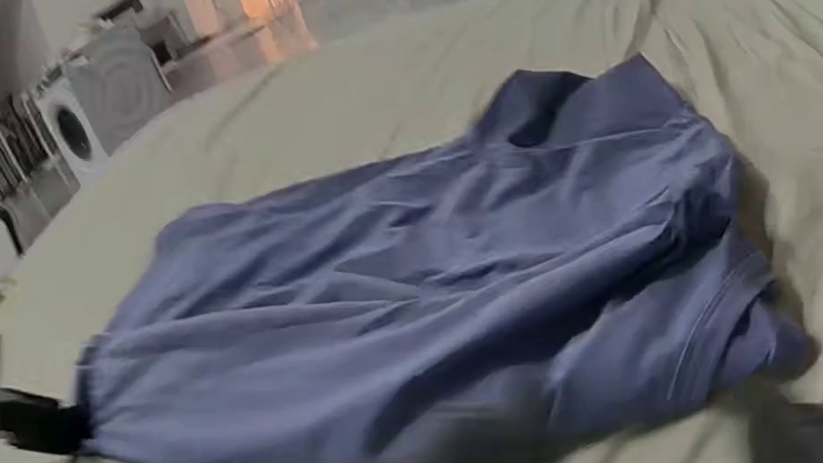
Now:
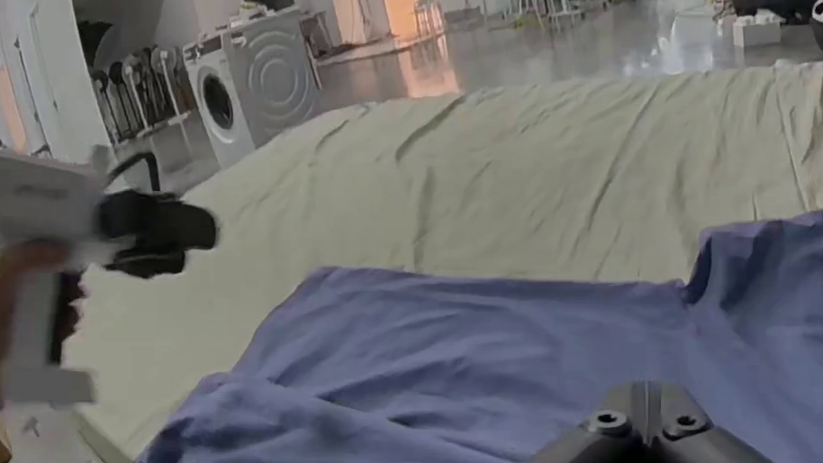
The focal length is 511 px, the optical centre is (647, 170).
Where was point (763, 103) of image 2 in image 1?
[586, 3]
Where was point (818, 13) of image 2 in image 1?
out of view
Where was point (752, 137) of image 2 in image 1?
[567, 45]
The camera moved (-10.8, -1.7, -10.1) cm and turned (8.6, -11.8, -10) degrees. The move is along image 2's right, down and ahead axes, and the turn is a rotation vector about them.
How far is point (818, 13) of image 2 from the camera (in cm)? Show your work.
Same point in image 1: out of view, so can't triangulate
Depth ≈ 293.3 cm
